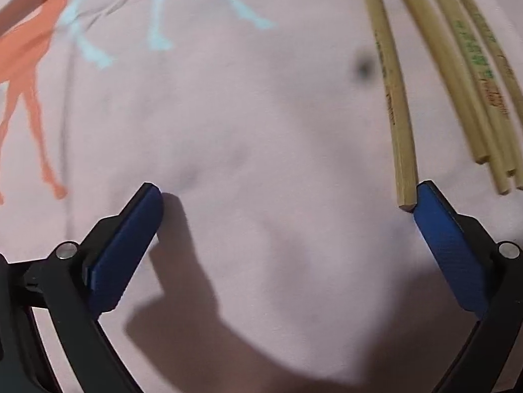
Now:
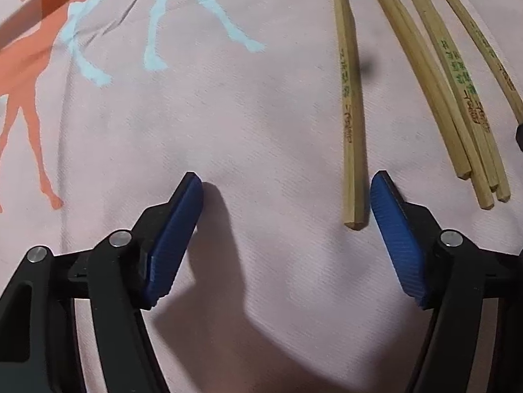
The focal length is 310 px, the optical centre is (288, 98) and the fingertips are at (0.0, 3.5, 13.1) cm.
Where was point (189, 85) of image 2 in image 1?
[196, 64]
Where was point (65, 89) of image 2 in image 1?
[66, 73]
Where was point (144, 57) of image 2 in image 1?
[148, 37]
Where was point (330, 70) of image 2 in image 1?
[343, 47]
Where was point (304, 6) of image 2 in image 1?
out of view
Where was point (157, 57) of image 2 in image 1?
[162, 37]
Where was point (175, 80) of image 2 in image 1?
[180, 60]
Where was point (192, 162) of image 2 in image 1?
[197, 144]
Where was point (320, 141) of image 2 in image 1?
[333, 120]
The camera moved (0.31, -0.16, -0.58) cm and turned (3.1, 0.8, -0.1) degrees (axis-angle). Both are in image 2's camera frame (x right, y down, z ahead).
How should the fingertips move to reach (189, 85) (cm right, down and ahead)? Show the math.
Same point in image 1: (196, 64)
Lens distortion: small
Corrected for the turn = (196, 64) rotated by (-3.1, -0.8, 0.1) degrees = (192, 81)
Parallax in y = 81 − 85 = -4 px, too small to triangulate
Estimated depth ≈ 14.6 cm
Right of the camera ≈ -4.8 cm
Down from the camera ≈ -0.7 cm
From the fingertips = (right, down, depth) − fingertips = (-4.8, -0.7, 14.6) − (0.0, 3.5, 13.1) = (-4.8, -4.2, 1.5) cm
Between the fingers? no
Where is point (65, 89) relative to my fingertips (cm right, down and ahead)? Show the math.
Same point in image 1: (66, 73)
Lens distortion: too large to triangulate
Estimated depth ≈ 14.4 cm
Right of the camera ≈ -12.8 cm
Down from the camera ≈ -0.5 cm
From the fingertips = (right, down, depth) − fingertips = (-12.8, -0.5, 14.4) − (0.0, 3.5, 13.1) = (-12.8, -4.0, 1.3) cm
Between the fingers? no
